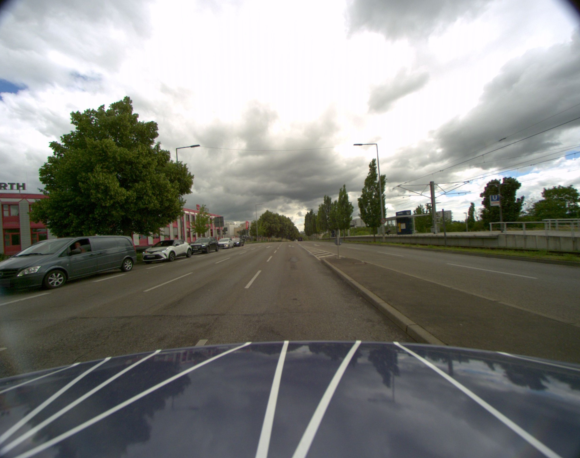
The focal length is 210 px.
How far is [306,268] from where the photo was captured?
10.1 m

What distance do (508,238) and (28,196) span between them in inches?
1925

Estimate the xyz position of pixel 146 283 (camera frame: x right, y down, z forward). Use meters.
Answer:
(-5.43, 2.06, 7.95)

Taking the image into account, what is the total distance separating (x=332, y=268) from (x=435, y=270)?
13.3 feet

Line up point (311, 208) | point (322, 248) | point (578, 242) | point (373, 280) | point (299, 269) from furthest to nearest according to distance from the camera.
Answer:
point (311, 208), point (322, 248), point (578, 242), point (299, 269), point (373, 280)

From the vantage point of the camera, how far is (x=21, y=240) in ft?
85.0

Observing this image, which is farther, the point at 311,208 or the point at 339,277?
the point at 311,208

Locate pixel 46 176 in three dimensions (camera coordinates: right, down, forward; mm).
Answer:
(-16819, -3590, 14627)

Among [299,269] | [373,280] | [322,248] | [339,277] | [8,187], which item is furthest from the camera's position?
[8,187]

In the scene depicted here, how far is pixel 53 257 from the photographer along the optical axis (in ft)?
24.0

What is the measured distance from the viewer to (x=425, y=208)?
149ft

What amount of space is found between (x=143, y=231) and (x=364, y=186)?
25.5m

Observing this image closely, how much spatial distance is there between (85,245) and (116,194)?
14.5ft

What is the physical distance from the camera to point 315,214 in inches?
2548

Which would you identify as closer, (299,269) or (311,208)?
(299,269)

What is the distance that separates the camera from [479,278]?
6988 mm

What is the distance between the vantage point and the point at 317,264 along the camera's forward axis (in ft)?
36.0

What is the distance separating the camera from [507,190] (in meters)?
40.2

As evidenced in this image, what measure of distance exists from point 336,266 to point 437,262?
521cm

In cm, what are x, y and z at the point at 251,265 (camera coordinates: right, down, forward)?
(-211, 200, 1156)

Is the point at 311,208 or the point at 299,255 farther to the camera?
the point at 311,208

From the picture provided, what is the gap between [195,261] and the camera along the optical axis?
14282 millimetres

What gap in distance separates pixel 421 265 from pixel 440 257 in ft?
10.1
